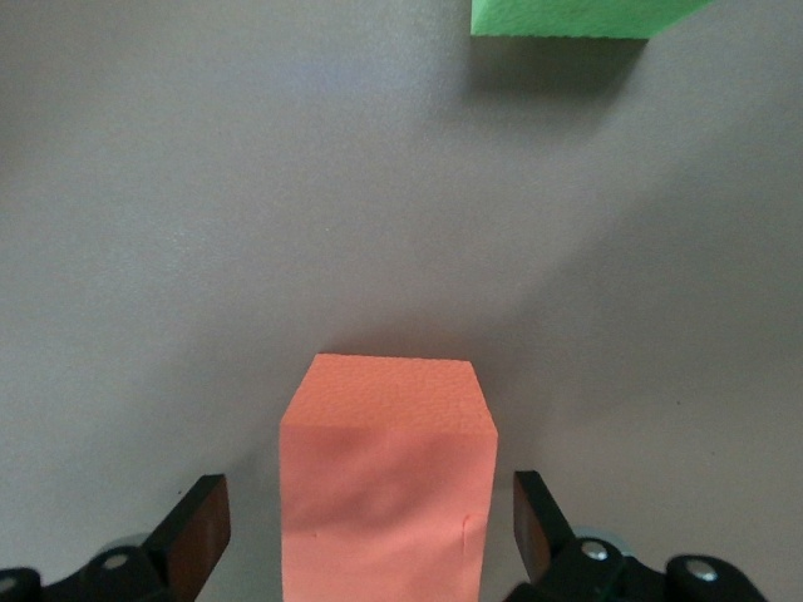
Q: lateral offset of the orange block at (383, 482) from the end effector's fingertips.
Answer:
0.5 centimetres to the right
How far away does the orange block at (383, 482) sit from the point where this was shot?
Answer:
around 12.2 centimetres
